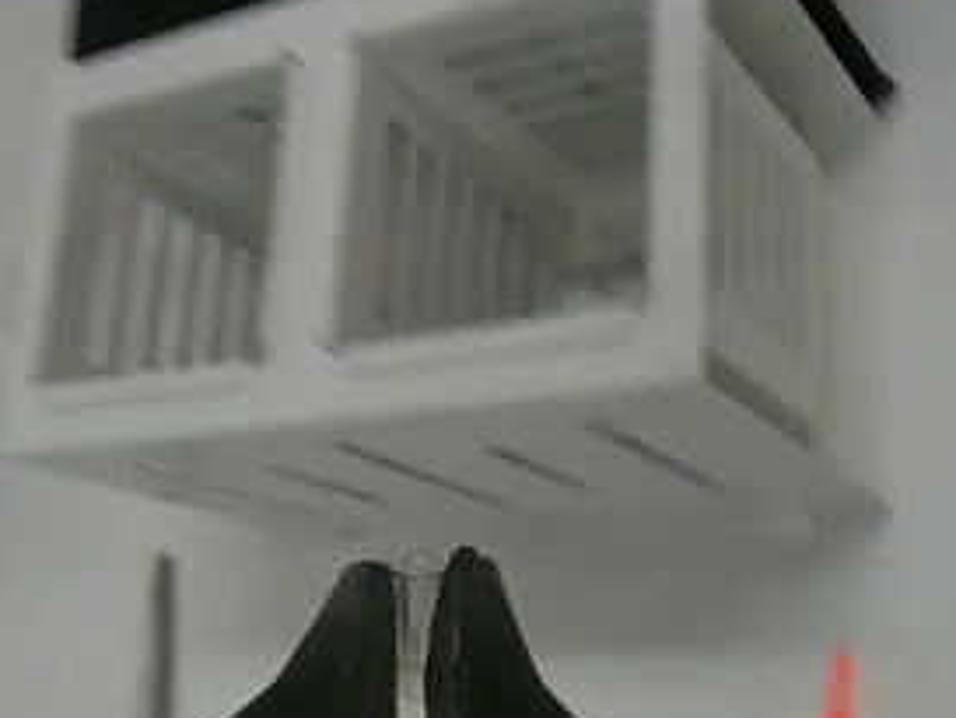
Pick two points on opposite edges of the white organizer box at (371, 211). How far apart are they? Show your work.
Actual size ≈ 22.5 cm
Edge pixels: (31, 224), (871, 192)
Size in pixels = sqrt((871 - 31)^2 + (224 - 192)^2) = 841 px
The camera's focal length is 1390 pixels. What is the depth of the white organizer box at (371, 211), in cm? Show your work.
Depth = focal length * actual size / size in pixels = 1390 * 22.5 / 841 = 37.2 cm
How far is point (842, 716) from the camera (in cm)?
34.9
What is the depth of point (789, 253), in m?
0.33
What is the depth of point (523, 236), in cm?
37.4
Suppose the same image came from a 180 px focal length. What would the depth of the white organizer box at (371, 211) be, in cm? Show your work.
Depth = focal length * actual size / size in pixels = 180 * 22.5 / 841 = 4.8 cm
